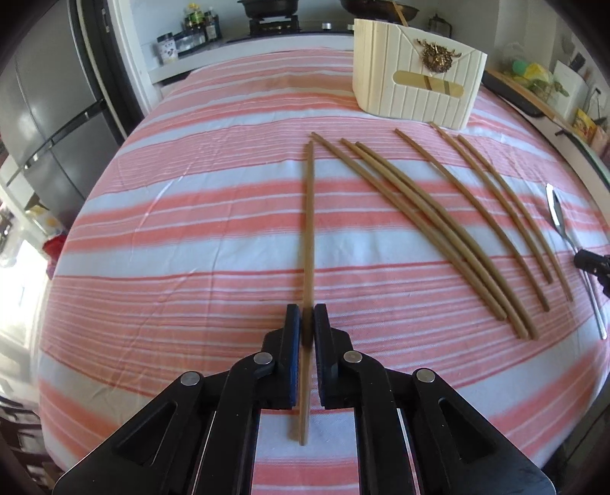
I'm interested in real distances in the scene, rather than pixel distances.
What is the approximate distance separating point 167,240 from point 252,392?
141 mm

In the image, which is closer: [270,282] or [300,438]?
[300,438]

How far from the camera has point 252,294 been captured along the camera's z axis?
132 mm

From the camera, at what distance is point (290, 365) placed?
7.2cm

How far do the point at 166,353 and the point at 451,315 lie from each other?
0.17m

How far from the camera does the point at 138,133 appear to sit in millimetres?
272

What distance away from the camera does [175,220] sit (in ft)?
0.55

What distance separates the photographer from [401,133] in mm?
214

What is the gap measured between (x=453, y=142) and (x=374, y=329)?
23.5 centimetres

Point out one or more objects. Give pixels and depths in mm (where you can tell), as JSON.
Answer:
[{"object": "grey fridge", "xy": [49, 114]}, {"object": "cream ribbed utensil holder", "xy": [416, 92], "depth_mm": 206}, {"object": "brown chopstick", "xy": [309, 229], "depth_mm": 155}]

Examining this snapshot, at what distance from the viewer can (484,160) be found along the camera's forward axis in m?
0.20

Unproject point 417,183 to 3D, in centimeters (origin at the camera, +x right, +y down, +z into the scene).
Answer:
(9.7, -5.8, 17.6)

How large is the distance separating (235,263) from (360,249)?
7.9 cm

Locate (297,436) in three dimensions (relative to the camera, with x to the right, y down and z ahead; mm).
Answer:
(-3, 91, 89)

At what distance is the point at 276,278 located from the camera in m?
0.14

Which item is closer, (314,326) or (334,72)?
(314,326)

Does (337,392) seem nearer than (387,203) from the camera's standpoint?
Yes

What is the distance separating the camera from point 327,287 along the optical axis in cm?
13.3
